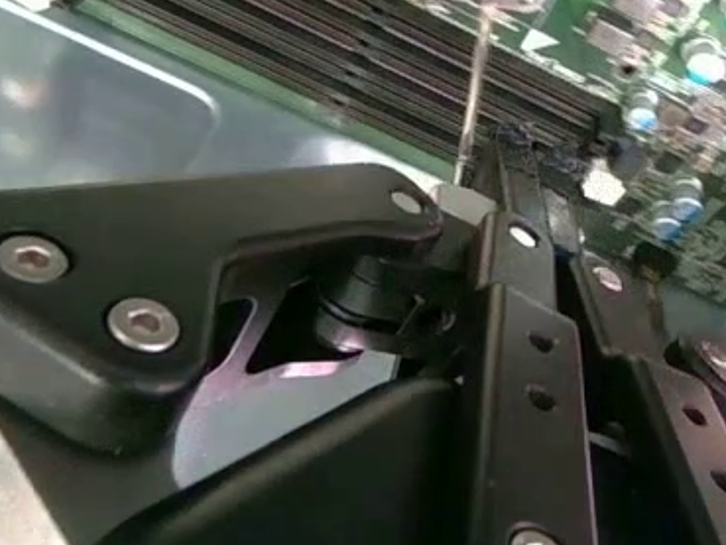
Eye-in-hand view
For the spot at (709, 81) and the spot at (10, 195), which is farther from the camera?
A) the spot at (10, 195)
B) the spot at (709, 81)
B
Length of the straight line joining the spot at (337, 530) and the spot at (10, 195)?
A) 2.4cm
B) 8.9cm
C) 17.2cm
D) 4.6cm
D
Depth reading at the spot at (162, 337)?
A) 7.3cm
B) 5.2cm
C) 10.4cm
A
